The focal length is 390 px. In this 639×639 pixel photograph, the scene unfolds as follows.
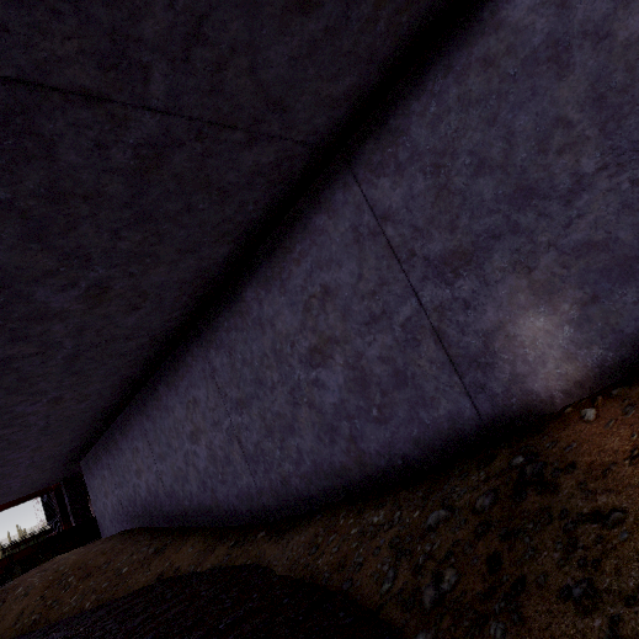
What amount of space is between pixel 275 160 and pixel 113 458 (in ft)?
36.3

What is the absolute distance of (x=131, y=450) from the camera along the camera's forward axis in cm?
1021

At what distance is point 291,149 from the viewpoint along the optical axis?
3542mm

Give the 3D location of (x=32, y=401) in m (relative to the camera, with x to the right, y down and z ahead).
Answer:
(-4.79, 1.38, 6.74)

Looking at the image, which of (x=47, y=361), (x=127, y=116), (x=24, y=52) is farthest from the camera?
(x=47, y=361)

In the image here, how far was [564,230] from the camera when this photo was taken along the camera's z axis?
8.53ft

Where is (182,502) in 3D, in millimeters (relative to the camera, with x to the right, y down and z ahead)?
(-2832, 3823, 8264)

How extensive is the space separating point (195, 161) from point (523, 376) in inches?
121

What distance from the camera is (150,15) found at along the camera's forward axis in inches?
82.8

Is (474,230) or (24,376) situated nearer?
(474,230)

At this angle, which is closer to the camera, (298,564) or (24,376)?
(298,564)

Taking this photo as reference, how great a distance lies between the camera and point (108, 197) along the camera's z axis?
10.4 ft

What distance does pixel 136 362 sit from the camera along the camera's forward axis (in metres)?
7.11

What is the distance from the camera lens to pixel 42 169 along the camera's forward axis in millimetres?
2690

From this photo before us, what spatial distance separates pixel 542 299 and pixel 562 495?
52.1 inches

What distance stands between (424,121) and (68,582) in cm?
1068

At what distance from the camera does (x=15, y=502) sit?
1949 cm

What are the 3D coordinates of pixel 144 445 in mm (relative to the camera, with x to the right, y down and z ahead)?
(-4106, 2965, 9398)

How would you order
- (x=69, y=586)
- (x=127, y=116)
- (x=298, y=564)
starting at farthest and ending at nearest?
(x=69, y=586) > (x=298, y=564) > (x=127, y=116)

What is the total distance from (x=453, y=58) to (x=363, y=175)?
114cm

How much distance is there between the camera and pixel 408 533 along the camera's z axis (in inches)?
118

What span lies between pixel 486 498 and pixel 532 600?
85 cm
